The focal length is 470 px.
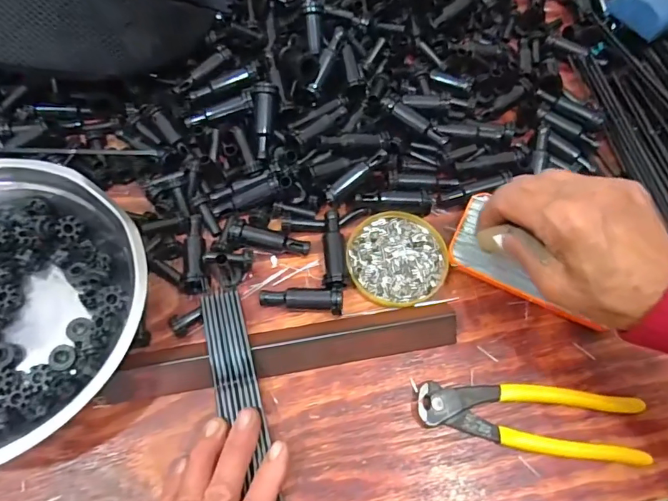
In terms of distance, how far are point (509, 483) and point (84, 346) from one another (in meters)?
0.326

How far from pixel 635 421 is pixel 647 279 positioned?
148 millimetres

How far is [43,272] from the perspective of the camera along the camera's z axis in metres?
0.391

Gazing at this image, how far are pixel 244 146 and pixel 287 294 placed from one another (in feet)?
0.454

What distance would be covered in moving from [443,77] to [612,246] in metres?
0.273

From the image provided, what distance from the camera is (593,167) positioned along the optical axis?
1.429 feet

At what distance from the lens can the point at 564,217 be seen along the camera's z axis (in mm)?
272

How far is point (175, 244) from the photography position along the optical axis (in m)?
0.387

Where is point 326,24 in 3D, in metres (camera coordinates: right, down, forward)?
(-0.007, -0.225, 0.464)

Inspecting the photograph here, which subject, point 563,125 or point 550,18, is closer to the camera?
point 563,125

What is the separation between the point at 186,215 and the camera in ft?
1.329

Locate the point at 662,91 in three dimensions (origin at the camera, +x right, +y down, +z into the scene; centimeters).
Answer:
(32.9, -15.9, 46.7)

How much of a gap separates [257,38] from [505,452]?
42.9 cm

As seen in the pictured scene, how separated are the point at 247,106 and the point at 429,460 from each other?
33.1cm

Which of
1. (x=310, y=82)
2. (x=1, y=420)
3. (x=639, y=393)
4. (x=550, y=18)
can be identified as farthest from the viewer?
(x=550, y=18)

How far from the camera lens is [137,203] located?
417 millimetres

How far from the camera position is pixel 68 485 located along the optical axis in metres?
0.326

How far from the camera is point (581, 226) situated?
0.878 ft

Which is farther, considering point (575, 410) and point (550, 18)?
point (550, 18)

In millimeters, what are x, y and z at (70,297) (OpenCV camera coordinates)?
(-211, 37, 375)

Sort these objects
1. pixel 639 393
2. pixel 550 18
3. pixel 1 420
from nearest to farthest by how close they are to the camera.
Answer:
pixel 1 420, pixel 639 393, pixel 550 18

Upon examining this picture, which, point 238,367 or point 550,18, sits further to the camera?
point 550,18

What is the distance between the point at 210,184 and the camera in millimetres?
423
